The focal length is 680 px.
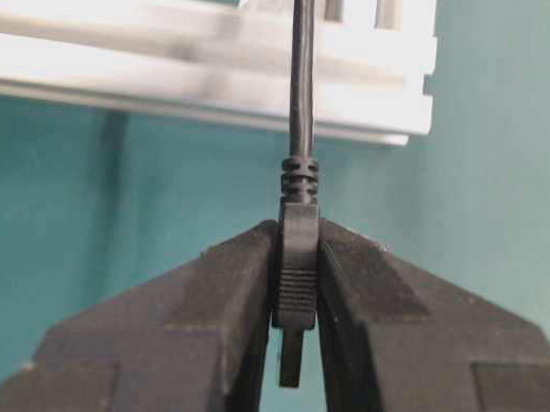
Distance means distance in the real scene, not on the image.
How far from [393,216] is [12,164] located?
0.403 feet

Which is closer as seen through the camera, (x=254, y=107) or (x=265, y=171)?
(x=254, y=107)

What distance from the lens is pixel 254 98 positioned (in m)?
0.194

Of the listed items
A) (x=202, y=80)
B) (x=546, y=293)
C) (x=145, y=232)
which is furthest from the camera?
(x=546, y=293)

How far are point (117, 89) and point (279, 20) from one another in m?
0.050

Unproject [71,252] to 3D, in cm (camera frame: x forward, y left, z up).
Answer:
(20.8, 6.3, -1.4)

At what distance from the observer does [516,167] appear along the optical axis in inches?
9.25

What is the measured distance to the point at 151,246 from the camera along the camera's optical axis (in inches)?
8.34

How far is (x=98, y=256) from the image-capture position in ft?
0.685

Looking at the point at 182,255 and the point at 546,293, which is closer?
the point at 182,255

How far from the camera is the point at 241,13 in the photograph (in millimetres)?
192

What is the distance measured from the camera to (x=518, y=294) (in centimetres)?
23.1

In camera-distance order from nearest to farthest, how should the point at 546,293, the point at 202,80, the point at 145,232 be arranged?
the point at 202,80 < the point at 145,232 < the point at 546,293

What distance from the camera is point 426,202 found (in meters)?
0.228

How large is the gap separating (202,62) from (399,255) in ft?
0.297

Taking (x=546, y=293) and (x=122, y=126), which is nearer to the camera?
(x=122, y=126)

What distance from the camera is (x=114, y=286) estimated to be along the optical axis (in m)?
0.209

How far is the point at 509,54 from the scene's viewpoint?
0.780 ft

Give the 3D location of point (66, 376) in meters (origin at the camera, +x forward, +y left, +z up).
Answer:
(0.068, 0.021, -0.017)

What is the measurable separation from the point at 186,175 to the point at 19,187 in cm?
5.1

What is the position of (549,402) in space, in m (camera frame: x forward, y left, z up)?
(0.065, -0.027, -0.019)

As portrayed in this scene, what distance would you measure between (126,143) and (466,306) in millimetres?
139

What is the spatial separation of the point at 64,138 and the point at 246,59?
2.47 inches
